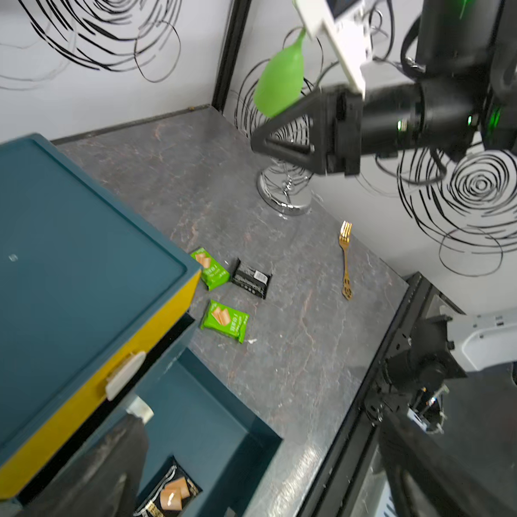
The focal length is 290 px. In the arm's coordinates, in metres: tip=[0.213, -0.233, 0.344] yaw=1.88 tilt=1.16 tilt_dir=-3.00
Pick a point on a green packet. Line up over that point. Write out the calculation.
Green packet: pixel (223, 318)
Spot straight below the gripper: (163, 480)
Error right in the image ≈ 0.054 m
Error up in the image ≈ 0.203 m
Image right, in the arm's axes = (cos(yaw), sin(yaw)) = (cos(1.88), sin(1.88)) = (-0.304, 0.953)
Image up, in the arm's axes = (-sin(yaw), cos(yaw)) = (-0.953, -0.304)
Move = error right × image right + error up × image up = 0.054 × (-0.304, 0.953) + 0.203 × (-0.953, -0.304) = (-0.210, -0.010) m
Target = tip + move = (0.213, -0.233) + (-0.210, -0.010) = (0.003, -0.243) m
Length of the move = √((-0.210)² + (-0.010)²) = 0.210 m
Lined up already (within 0.02 m)? 0.210 ≥ 0.02, so no
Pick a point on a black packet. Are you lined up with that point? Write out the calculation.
Black packet: pixel (246, 277)
Spot straight below the gripper: (163, 480)
Error right in the image ≈ 0.090 m
Error up in the image ≈ 0.287 m
Image right, in the arm's axes = (cos(yaw), sin(yaw)) = (cos(1.88), sin(1.88)) = (-0.304, 0.953)
Image up, in the arm's axes = (-sin(yaw), cos(yaw)) = (-0.953, -0.304)
Move = error right × image right + error up × image up = 0.090 × (-0.304, 0.953) + 0.287 × (-0.953, -0.304) = (-0.301, -0.001) m
Target = tip + move = (0.213, -0.233) + (-0.301, -0.001) = (-0.088, -0.234) m
Length of the move = √((-0.301)² + (-0.001)²) = 0.301 m
Lined up (within 0.02 m)? 0.301 ≥ 0.02, so no
